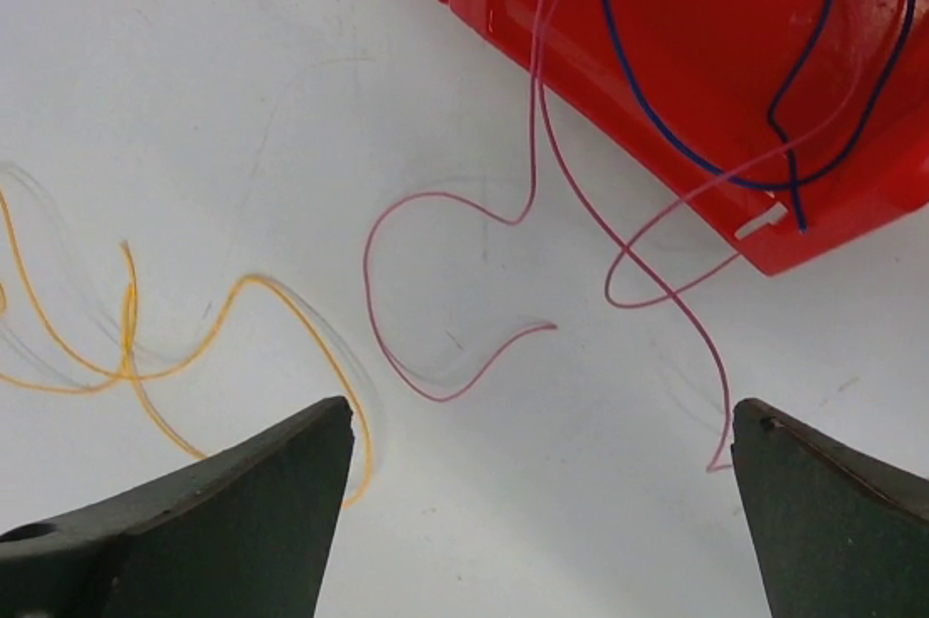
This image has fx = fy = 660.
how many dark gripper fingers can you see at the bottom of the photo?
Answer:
two
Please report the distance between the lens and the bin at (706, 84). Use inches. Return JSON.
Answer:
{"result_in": 7.5}
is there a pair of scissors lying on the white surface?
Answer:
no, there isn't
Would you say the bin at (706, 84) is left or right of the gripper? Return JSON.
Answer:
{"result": "right"}
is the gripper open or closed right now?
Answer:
the gripper is open, with a wide gap between its fingers.
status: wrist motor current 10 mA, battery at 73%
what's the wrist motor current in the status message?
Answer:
the wrist motor current is 10 mA.
